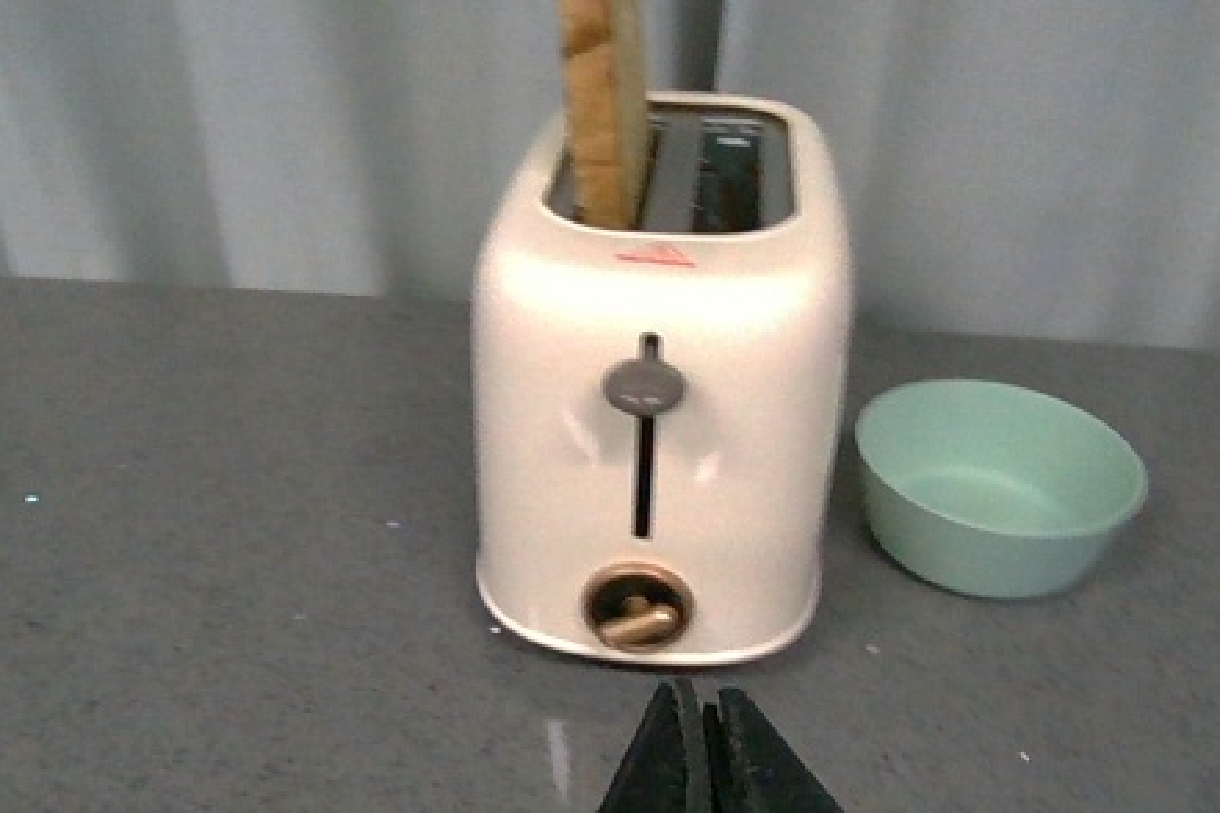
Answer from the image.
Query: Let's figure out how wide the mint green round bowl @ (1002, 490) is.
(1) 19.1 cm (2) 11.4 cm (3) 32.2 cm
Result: (2)
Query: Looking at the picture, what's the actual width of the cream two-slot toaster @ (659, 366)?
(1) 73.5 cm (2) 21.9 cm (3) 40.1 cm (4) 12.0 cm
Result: (4)
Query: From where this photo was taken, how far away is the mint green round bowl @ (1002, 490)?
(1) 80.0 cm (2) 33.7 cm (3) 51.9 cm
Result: (3)
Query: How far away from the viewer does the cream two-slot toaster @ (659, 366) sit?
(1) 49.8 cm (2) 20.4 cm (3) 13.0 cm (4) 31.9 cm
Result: (4)
